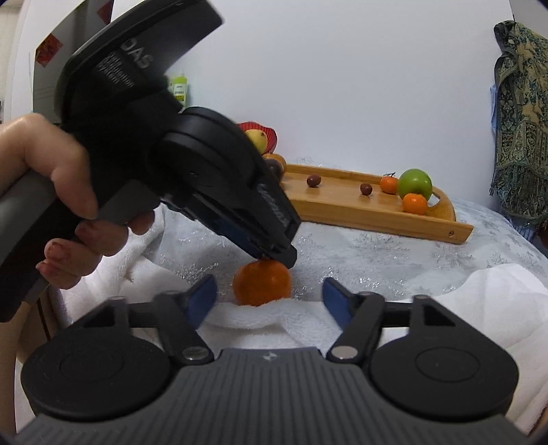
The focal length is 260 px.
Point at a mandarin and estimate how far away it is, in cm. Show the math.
Pixel: (262, 282)
Opposite edges: (232, 290), (289, 274)
Apparent size = √((289 - 232)² + (290 - 274)²) = 59 px
True size ≈ 3.9 cm
Depth = focal length × true size / apparent size = 260 × 3.9 / 59 = 17.2 cm
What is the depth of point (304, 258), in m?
0.229
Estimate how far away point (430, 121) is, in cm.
62.3
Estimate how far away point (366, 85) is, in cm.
66.6
